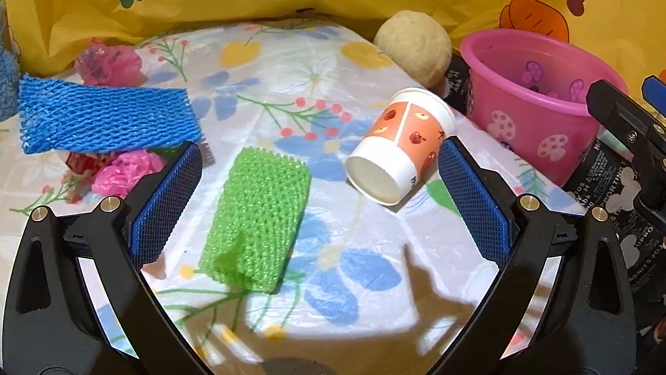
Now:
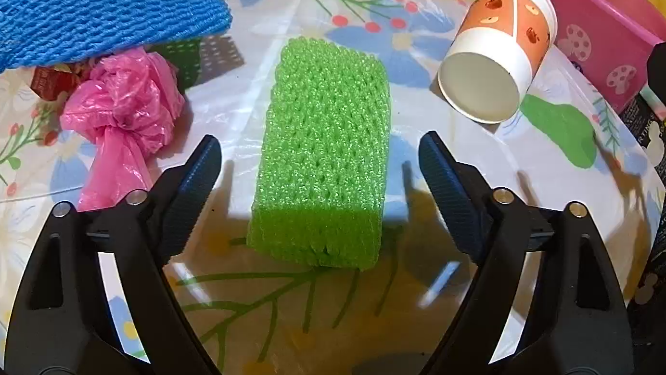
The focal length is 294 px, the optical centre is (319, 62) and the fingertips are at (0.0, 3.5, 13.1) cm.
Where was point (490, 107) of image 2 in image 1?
[386, 194]
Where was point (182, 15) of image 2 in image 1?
[170, 130]
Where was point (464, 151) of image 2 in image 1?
[363, 226]
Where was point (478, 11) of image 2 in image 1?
[378, 122]
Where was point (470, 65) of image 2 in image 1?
[364, 165]
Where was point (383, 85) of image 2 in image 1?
[301, 180]
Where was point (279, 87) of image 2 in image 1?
[230, 180]
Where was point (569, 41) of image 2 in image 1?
[495, 124]
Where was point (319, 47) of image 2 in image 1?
[260, 155]
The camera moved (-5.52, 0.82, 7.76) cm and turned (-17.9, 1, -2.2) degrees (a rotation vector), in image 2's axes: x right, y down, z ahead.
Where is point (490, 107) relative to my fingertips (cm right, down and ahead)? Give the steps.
Match in image 1: (386, 194)
Lens distortion: too large to triangulate
Depth ≈ 14.6 cm
Right of the camera ≈ 9.8 cm
Down from the camera ≈ 2.6 cm
From the fingertips = (right, down, depth) − fingertips = (9.8, 2.6, 14.6) − (0.0, 3.5, 13.1) = (9.8, -0.9, 1.5) cm
Would the fingertips close on that exact spot? no
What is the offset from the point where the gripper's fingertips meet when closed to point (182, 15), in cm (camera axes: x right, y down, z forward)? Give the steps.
Match in image 1: (170, 130)
Lens distortion: too large to triangulate
Depth ≈ 14.2 cm
Right of the camera ≈ -7.3 cm
Down from the camera ≈ -2.5 cm
From the fingertips = (right, down, depth) − fingertips = (-7.3, -2.5, 14.2) − (0.0, 3.5, 13.1) = (-7.3, -6.0, 1.1) cm
Would the fingertips close on that exact spot? no
